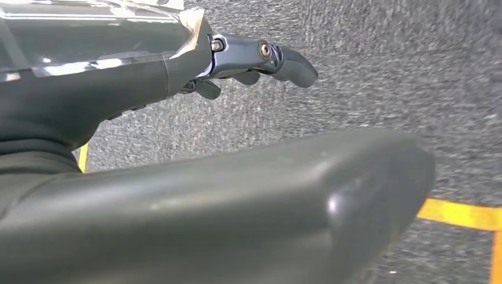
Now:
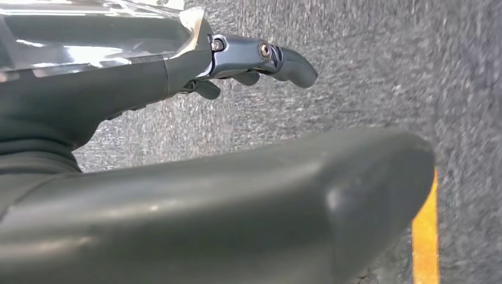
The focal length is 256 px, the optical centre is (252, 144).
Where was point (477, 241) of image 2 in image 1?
out of view
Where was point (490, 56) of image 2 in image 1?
out of view
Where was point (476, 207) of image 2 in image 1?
[475, 258]
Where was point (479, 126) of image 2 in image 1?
[490, 177]
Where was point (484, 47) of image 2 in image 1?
out of view
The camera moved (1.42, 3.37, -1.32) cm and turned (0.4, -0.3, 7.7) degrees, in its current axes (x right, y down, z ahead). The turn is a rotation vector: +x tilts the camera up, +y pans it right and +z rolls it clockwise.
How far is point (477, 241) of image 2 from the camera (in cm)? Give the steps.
Same point in image 1: out of view, so can't triangulate
Depth ≈ 42.6 cm
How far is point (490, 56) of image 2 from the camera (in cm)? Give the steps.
Same point in image 1: out of view, so can't triangulate
Depth ≈ 43.1 cm
